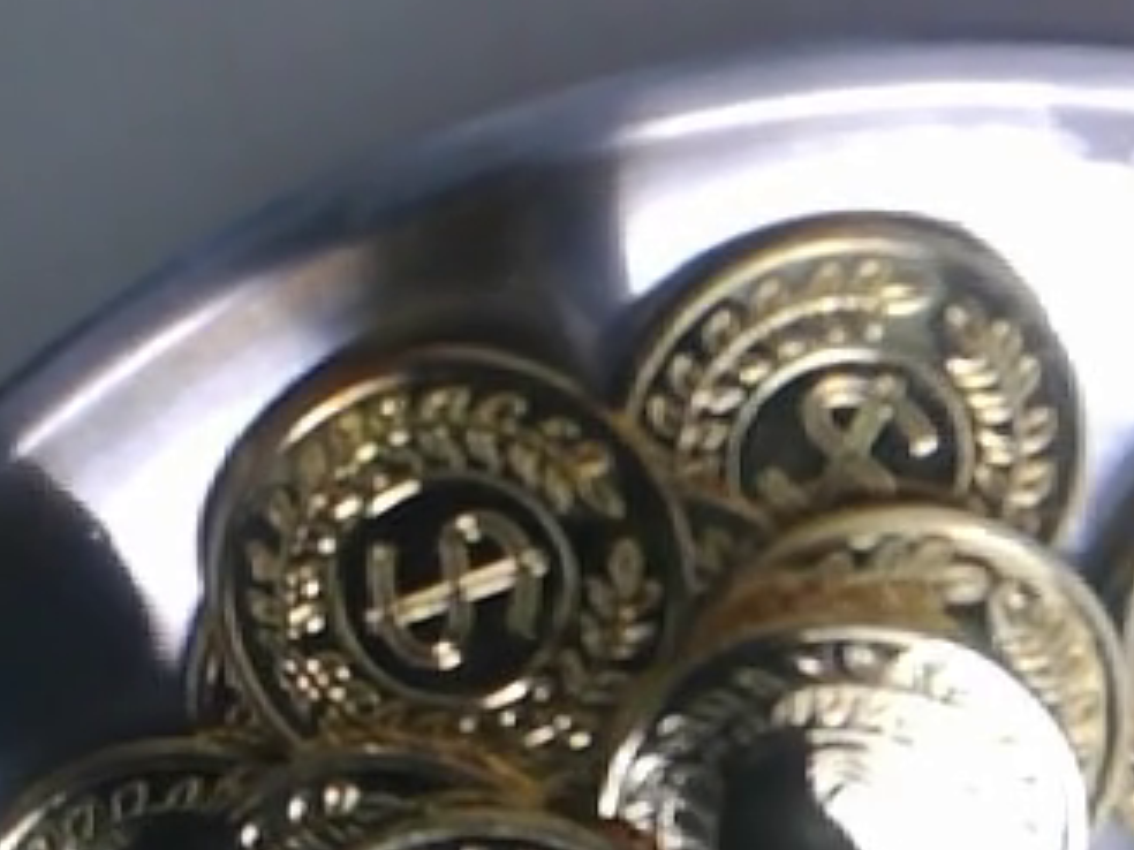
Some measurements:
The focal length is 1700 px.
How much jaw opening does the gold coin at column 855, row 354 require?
About 2.0 centimeters
